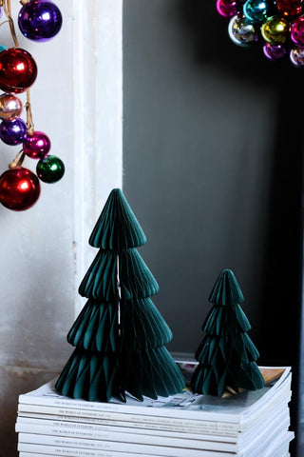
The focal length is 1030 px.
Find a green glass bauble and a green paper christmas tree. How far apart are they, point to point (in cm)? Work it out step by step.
Green glass bauble: at (50, 168), depth ≈ 138.2 cm
Green paper christmas tree: at (118, 318), depth ≈ 132.1 cm
Gap in the image plane ≈ 21.6 cm
Depth gap = 138.2 - 132.1 = 6.1 cm
Straight-line distance = √(gap in the image plane² + depth gap²) = √(21.6² + 6.1²) = 22.4 cm
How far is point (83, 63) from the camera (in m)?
1.53
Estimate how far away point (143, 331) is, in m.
1.31
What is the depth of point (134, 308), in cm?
132.2
